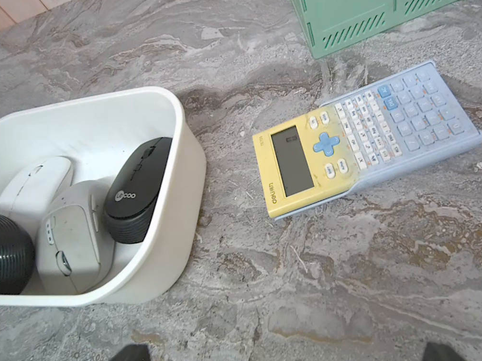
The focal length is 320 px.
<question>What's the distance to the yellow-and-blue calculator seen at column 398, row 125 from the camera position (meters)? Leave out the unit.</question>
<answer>0.249</answer>
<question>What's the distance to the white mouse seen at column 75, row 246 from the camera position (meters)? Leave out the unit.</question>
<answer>0.258</answer>
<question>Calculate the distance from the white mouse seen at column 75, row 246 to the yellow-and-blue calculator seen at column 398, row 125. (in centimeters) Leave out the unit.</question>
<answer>27.1</answer>
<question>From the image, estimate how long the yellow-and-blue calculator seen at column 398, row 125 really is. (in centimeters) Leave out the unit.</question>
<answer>16.3</answer>
